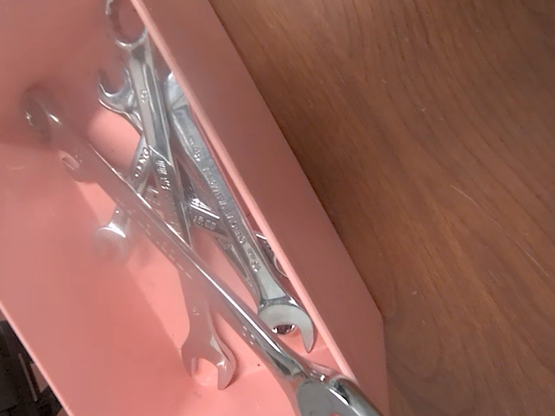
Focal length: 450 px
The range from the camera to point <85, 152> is 0.25 metres.
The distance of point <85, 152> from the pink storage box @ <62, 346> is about 0.10 metres.
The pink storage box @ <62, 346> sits 0.23 metres from the camera.
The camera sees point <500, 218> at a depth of 0.22 metres.
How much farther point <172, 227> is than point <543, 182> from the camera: 0.05 metres.
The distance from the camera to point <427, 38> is 0.20 metres.
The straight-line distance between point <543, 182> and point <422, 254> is 0.06 metres.
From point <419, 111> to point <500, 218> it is 0.06 metres.
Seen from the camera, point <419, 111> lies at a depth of 0.21 metres.
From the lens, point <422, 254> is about 0.23 metres away.
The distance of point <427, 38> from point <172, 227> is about 0.16 metres.
